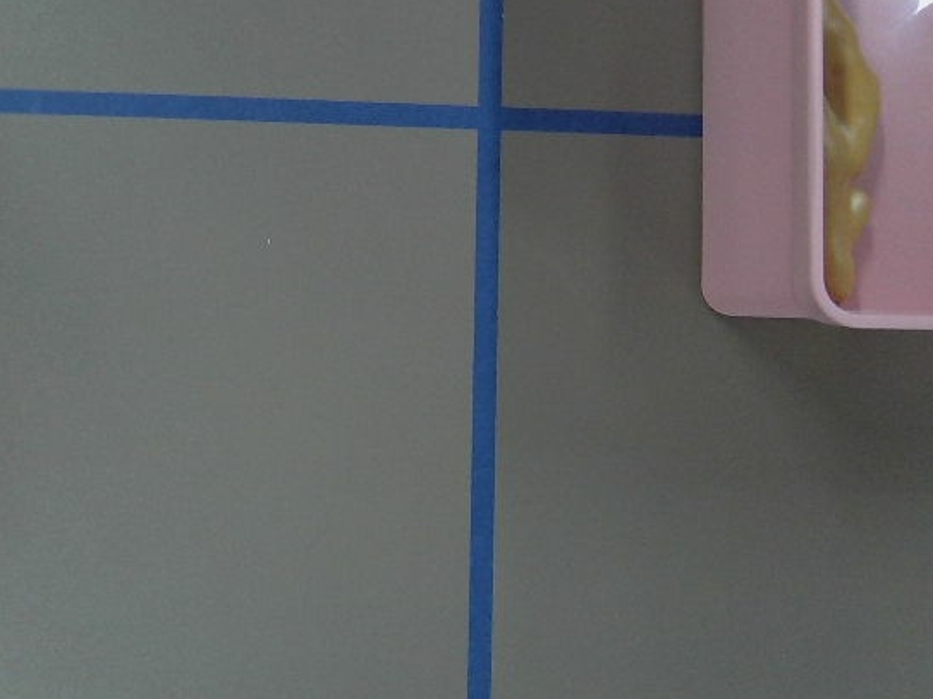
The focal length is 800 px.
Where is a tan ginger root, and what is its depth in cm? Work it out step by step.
Pixel: (849, 79)
Edges: (851, 21), (851, 292)
Span in pixels = 292 - 21 = 271 px
Real span ~ 11.2 cm
Distance from the camera = focal length * real span / span in pixels = 800 * 11.2 / 271 = 33.1 cm
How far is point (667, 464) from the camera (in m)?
0.341
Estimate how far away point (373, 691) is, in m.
0.333
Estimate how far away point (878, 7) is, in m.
0.345
